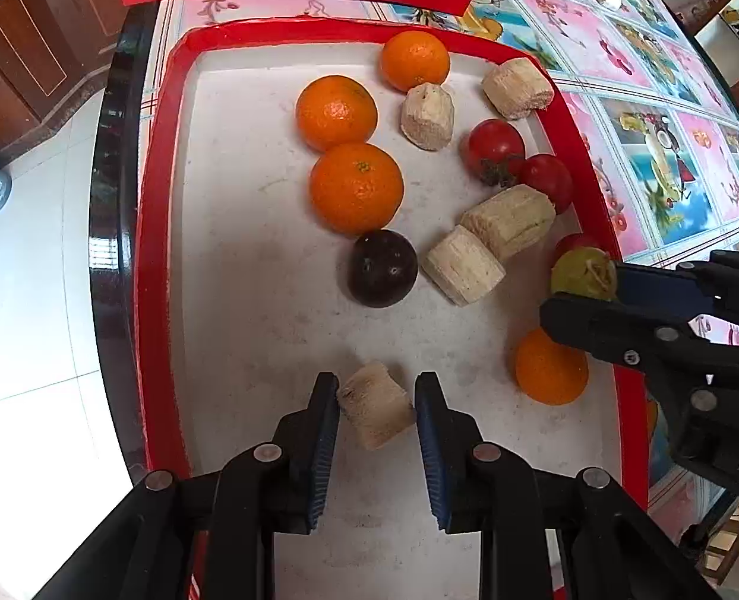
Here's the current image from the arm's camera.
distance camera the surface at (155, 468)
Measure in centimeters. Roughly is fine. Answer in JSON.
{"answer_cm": 9}
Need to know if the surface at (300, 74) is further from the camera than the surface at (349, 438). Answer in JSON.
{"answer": true}
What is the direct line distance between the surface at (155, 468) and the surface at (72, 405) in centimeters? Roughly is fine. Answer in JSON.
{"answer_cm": 103}
